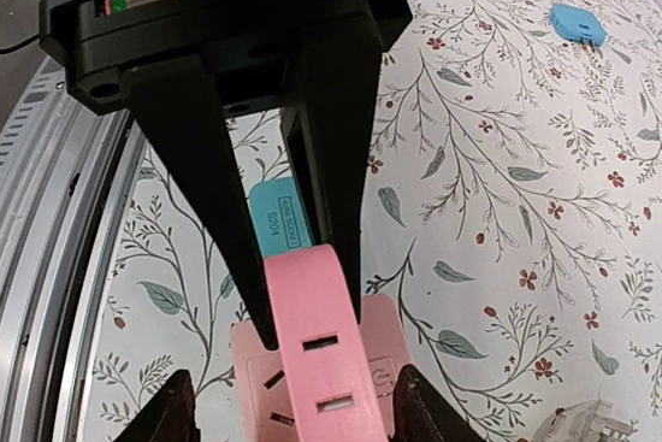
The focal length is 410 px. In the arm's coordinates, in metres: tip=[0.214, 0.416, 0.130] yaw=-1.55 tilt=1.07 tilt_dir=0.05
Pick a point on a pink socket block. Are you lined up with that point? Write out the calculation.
Pink socket block: at (341, 382)
Going straight down, the gripper lands at: (293, 387)
Offset right in the image: about 0.011 m
Offset up in the image: about -0.002 m
Image right, in the arm's axes = (cos(yaw), sin(yaw)) = (cos(-1.55), sin(-1.55)) = (0.021, -1.000)
Image up, in the arm's axes = (-sin(yaw), cos(yaw)) = (1.000, 0.021)
Move = offset right * image right + offset up * image up = 0.011 * (0.021, -1.000) + (-0.002) * (1.000, 0.021) = (-0.002, -0.011) m
New position = tip + move = (0.214, 0.416) + (-0.002, -0.011) = (0.212, 0.405) m
Distance to move = sqrt((-0.002)^2 + (-0.011)^2) = 0.011 m
Lined up (within 0.02 m)? 0.011 < 0.02, so yes
